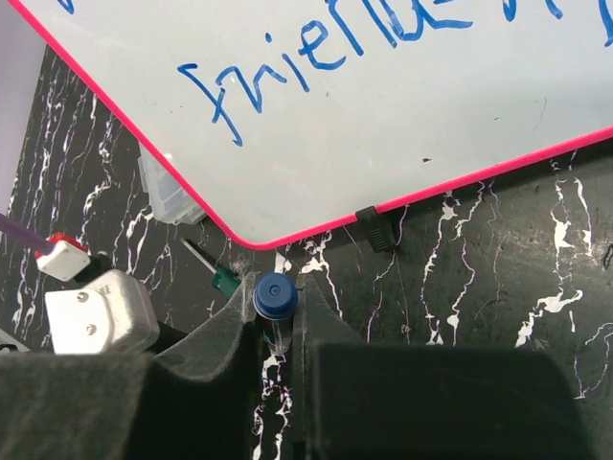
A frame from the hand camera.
the spot at [480, 254] depth estimate: 25.7 centimeters
range the spot at [112, 280] to the spot at [49, 68]: 61.6 centimeters
extra depth of the spot at [338, 186] over the spot at [154, 33]: 4.7 centimeters
the spot at [420, 209] z distance from camera: 28.3 centimeters
the spot at [112, 280] vs the spot at [49, 68] nearer: the spot at [112, 280]
sensor-to-spot at [387, 78] distance: 20.9 centimeters
line length the spot at [387, 78] to the spot at [480, 254]: 12.3 centimeters
